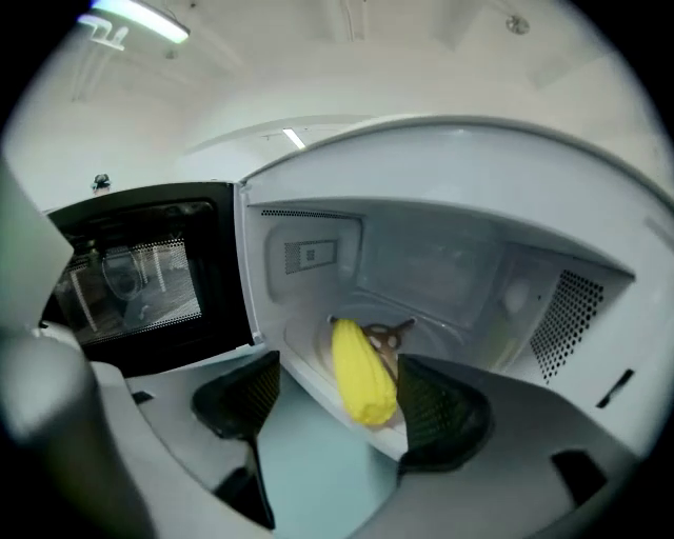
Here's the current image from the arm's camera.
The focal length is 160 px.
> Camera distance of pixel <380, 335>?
From the viewpoint of this photo, pixel <380, 335> is 241 millimeters away.
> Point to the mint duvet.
This image doesn't seem to have a mint duvet in it.
